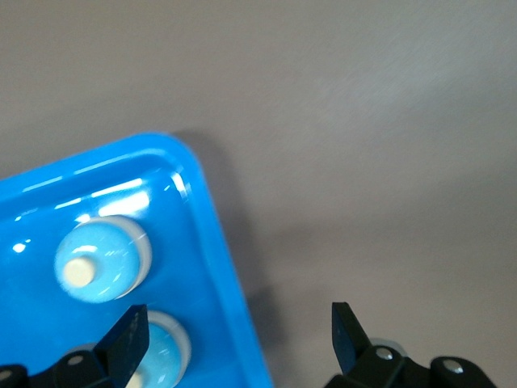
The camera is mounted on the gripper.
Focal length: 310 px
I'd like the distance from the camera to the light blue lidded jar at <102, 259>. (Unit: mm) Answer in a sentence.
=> It's roughly 212 millimetres from the lens.
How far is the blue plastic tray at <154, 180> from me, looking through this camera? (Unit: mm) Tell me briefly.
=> 240 millimetres or so.
